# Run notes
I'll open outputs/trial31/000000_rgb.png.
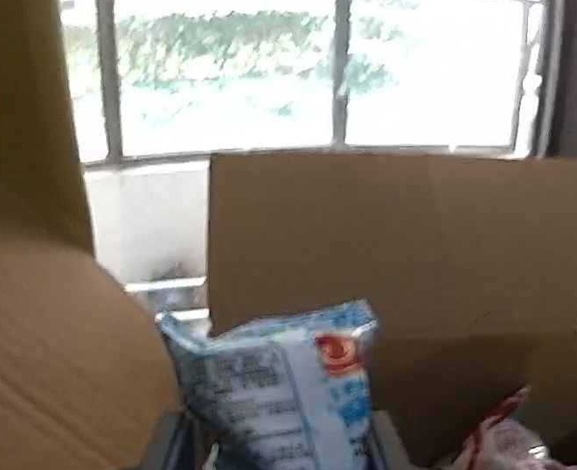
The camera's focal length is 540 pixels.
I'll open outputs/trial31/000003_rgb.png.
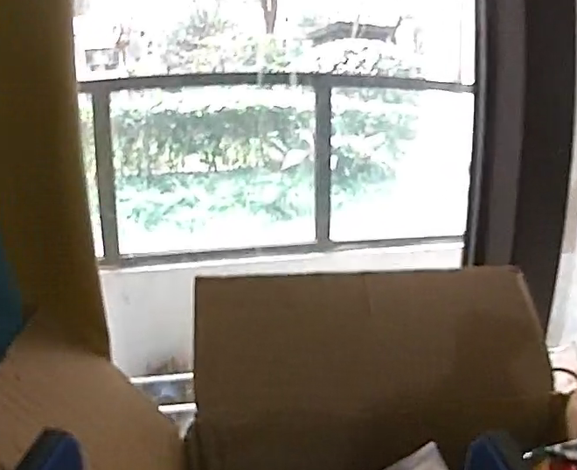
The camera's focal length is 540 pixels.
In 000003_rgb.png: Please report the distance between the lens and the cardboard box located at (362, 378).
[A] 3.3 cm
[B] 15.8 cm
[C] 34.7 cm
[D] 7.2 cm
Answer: C
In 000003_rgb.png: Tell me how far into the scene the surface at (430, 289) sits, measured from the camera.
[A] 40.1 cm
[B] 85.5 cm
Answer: A
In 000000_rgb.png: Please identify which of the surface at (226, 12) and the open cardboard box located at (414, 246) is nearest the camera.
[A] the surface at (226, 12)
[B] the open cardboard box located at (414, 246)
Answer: B
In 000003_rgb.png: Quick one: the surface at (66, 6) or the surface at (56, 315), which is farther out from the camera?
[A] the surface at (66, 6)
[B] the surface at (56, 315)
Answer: B
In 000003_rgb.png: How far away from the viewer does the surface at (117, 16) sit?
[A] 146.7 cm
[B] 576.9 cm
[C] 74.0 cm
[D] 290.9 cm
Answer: A
